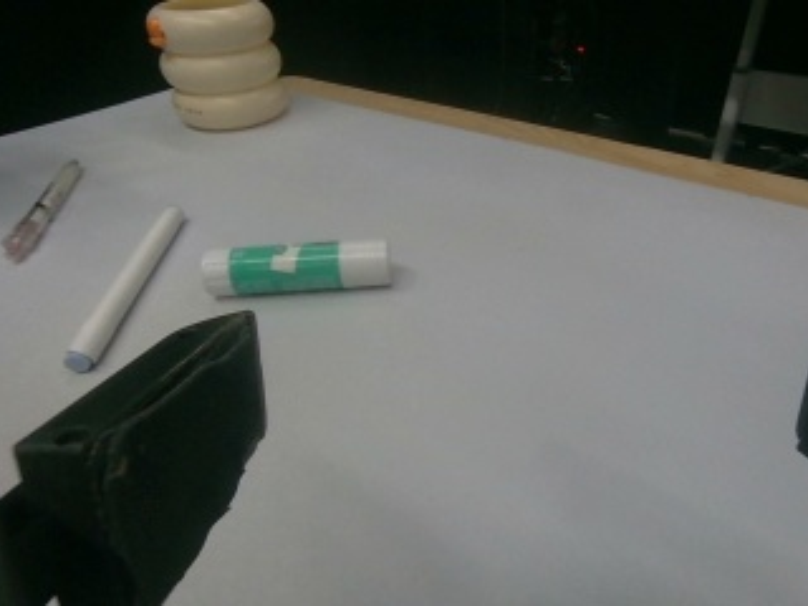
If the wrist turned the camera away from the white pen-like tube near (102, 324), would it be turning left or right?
right
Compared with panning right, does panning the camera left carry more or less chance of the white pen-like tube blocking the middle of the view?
more
